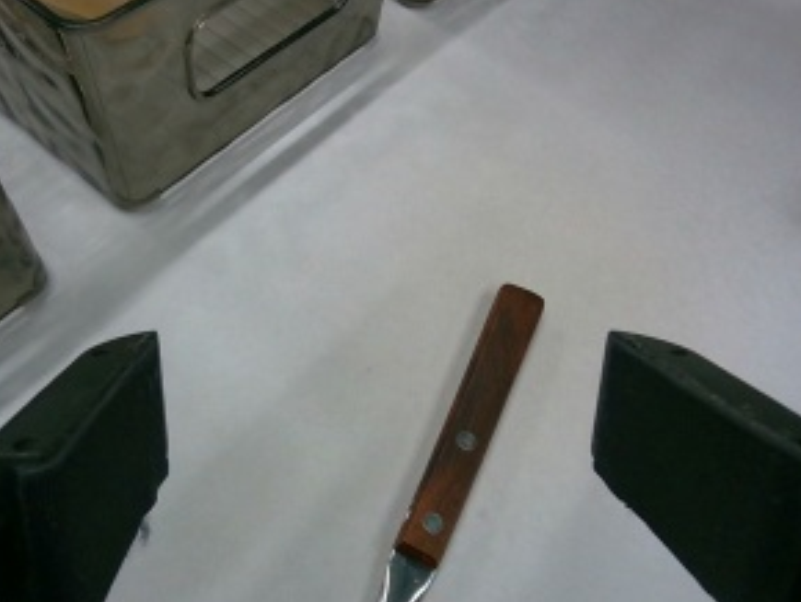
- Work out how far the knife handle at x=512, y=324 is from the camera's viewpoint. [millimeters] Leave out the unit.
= 200
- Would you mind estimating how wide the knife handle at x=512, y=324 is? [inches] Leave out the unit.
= 0.6
